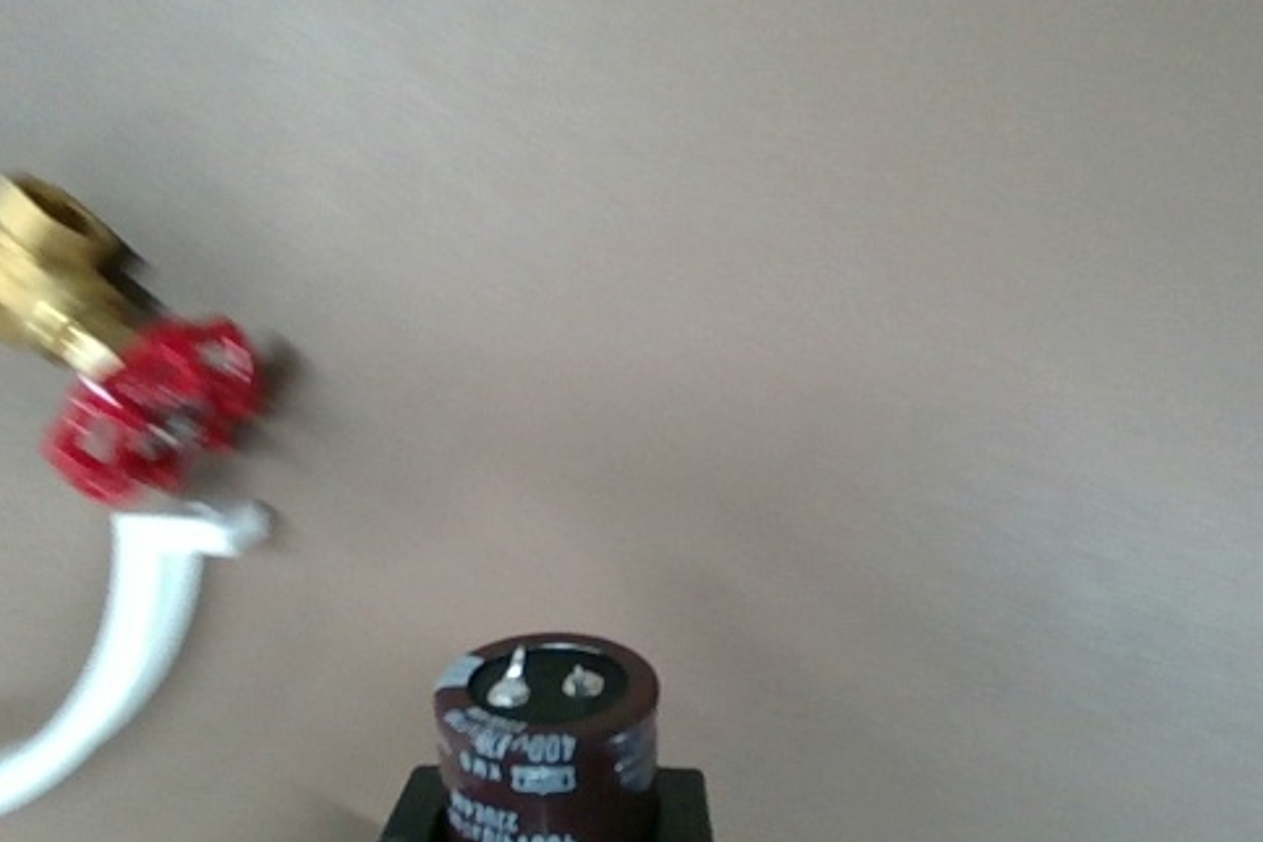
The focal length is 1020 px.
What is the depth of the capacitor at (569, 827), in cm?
13.5
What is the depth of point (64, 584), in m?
0.268
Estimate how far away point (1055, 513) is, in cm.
26.2
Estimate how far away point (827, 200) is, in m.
0.247
